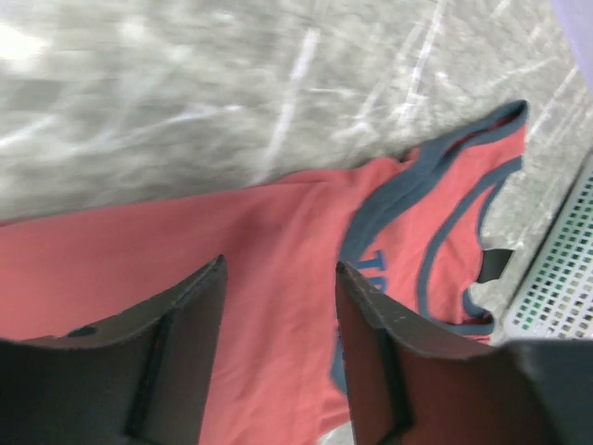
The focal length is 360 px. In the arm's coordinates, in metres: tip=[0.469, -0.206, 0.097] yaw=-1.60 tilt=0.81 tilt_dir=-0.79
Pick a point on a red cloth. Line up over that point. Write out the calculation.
Red cloth: pixel (75, 269)
Going straight down, the gripper lands at: (211, 222)
Gap right in the image ~ -0.070 m
Gap up in the image ~ -0.011 m
Image right, in the arm's axes = (cos(yaw), sin(yaw)) = (cos(-1.60), sin(-1.60)) = (-0.029, -1.000)
Image up, in the arm's axes = (-sin(yaw), cos(yaw)) = (1.000, -0.029)
Move = gap right * image right + gap up * image up = -0.070 * (-0.029, -1.000) + (-0.011) * (1.000, -0.029) = (-0.009, 0.070) m
Target = tip + move = (0.469, -0.206) + (-0.009, 0.070) = (0.460, -0.136) m
Length of the move = sqrt((-0.009)**2 + 0.070**2) = 0.071 m
Lined up before moving (within 0.02 m)? 0.071 >= 0.02, so no
